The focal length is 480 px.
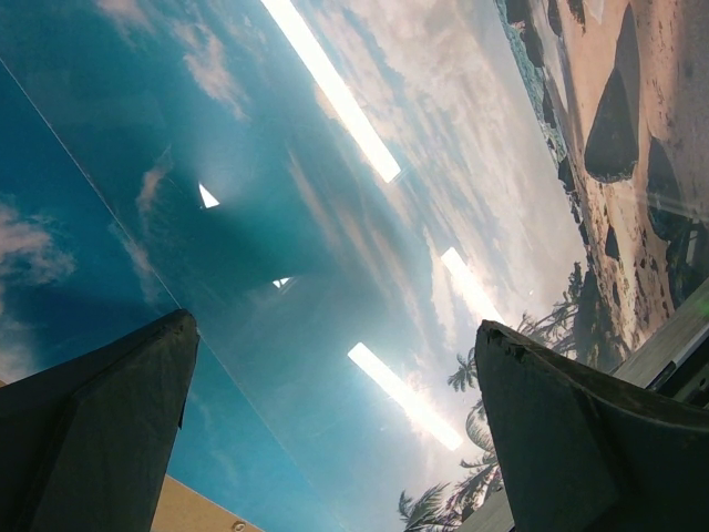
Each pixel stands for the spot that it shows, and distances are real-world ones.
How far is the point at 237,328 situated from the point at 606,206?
6.85 inches

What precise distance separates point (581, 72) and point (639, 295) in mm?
134

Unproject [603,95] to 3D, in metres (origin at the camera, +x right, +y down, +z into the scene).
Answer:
(0.101, -0.069, 0.196)

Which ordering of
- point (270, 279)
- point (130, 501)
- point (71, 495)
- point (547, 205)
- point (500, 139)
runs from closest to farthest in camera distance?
1. point (71, 495)
2. point (130, 501)
3. point (270, 279)
4. point (500, 139)
5. point (547, 205)

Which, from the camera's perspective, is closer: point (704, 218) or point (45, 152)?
point (45, 152)

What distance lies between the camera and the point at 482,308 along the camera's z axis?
0.210 meters

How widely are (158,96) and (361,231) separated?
7.7cm

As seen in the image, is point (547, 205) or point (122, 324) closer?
point (122, 324)

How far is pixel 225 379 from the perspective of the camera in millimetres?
165

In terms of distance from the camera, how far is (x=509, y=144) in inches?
7.22

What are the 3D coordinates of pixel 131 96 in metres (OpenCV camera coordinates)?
(-0.058, -0.044, 0.121)

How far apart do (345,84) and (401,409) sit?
0.137 m

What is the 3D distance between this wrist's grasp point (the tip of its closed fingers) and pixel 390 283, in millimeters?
41

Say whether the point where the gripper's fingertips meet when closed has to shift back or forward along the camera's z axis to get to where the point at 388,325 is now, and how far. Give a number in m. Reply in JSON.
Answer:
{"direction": "forward", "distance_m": 0.041}

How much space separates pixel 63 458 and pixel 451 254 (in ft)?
0.484

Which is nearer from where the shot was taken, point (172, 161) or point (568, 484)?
point (568, 484)

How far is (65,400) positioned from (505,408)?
97mm

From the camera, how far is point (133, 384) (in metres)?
0.104

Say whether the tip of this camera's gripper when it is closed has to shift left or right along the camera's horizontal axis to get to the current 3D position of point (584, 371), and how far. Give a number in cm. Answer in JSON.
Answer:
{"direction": "right", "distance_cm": 5.5}

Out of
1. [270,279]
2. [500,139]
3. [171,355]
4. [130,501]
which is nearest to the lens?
[130,501]

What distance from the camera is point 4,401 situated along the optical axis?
74mm

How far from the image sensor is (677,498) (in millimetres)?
62

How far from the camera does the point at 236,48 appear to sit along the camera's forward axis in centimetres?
12.9

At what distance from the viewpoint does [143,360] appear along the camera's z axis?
0.109m

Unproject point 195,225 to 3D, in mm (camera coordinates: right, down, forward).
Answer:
(-47, -12, 142)

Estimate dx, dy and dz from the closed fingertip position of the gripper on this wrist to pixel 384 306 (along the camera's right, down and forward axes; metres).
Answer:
(0.019, -0.003, 0.037)

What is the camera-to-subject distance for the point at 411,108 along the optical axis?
0.159m
